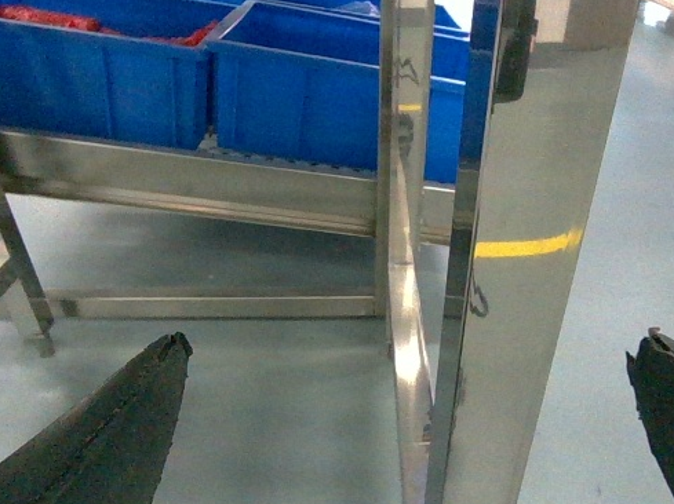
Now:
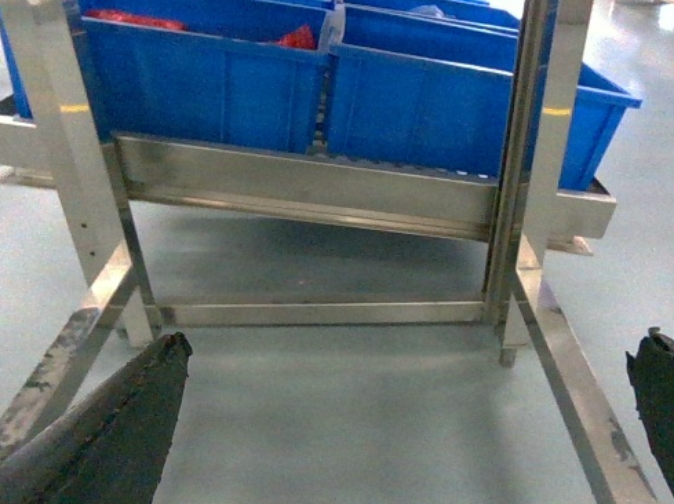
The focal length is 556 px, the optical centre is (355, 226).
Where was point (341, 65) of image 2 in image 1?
[219, 61]
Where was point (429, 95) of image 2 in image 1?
[312, 91]
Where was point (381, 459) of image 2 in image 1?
[250, 451]
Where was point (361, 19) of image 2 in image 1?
[274, 16]
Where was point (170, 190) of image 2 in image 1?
[61, 185]
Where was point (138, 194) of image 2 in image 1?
[30, 189]
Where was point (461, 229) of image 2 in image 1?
[349, 224]
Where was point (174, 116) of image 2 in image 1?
[61, 111]
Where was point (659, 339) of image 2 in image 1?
on the gripper
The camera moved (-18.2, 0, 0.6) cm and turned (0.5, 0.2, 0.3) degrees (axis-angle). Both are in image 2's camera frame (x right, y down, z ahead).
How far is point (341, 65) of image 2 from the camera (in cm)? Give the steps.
Same point in image 1: (219, 61)
Lens distortion: small
Corrected for the turn = (219, 61) rotated by (-0.5, -0.2, -0.3) degrees = (216, 67)
Parallax in x = 216 − 341 = -125 px
Pixels from centre = 216 − 355 = -139 px
Depth = (focal length × move right − pixels from centre × move ahead) / parallax = (556 × (-18.2) − (-139) × 0.6) / (-125) = (-10119.2 − (-83.4)) / (-125) = -10035.8 / (-125) = 80.3 cm
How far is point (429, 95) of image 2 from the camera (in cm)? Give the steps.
Same point in image 1: (312, 91)
Lens distortion: small
Corrected for the turn = (312, 91) rotated by (-0.5, -0.2, -0.3) degrees = (309, 96)
Parallax in x = 309 − 429 = -120 px
Pixels from centre = 309 − 355 = -46 px
Depth = (focal length × move right − pixels from centre × move ahead) / parallax = (556 × (-18.2) − (-46) × 0.6) / (-120) = (-10119.2 − (-27.6)) / (-120) = -10091.6 / (-120) = 84.1 cm
